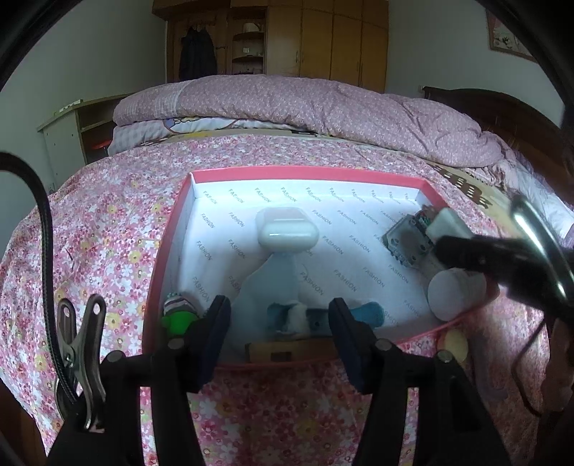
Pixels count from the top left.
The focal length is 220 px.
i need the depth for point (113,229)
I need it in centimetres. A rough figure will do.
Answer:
18 cm
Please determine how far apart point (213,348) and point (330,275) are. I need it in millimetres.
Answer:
109 mm
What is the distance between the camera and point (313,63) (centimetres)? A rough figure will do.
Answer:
202 cm
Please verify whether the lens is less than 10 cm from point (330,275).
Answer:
no
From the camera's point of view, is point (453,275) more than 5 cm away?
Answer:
yes
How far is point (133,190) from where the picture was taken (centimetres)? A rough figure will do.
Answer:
24 cm
